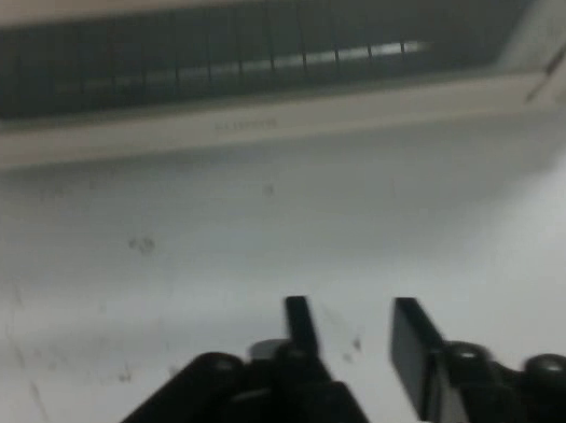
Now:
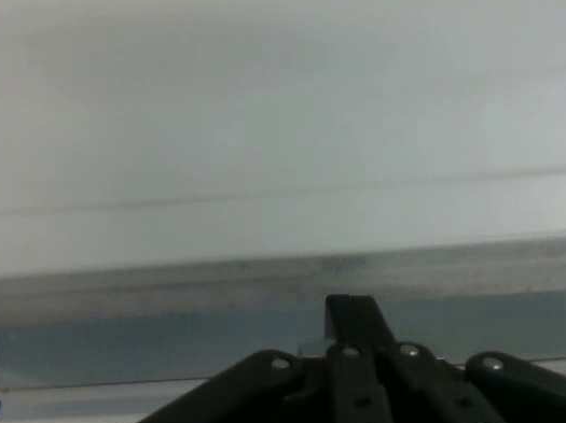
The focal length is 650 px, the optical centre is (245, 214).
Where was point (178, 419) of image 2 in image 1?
on the gripper
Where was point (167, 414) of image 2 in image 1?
on the gripper
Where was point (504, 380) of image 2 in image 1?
moved
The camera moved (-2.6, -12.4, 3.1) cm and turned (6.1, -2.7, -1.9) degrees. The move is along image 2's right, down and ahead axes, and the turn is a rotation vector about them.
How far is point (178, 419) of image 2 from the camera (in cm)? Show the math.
Same point in image 1: it moves with the camera, so can't triangulate
Depth by eye ≈ 11.3 cm
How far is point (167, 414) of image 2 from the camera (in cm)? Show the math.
Same point in image 1: it moves with the camera, so can't triangulate
Depth by eye ≈ 11.4 cm
